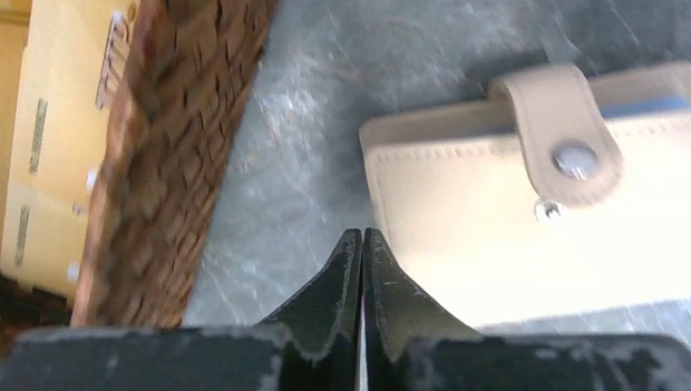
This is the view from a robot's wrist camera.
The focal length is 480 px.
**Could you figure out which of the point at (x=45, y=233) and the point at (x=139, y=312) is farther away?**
point at (x=45, y=233)

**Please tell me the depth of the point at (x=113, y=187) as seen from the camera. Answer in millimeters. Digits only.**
84

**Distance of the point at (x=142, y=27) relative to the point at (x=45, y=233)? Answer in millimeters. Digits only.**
123

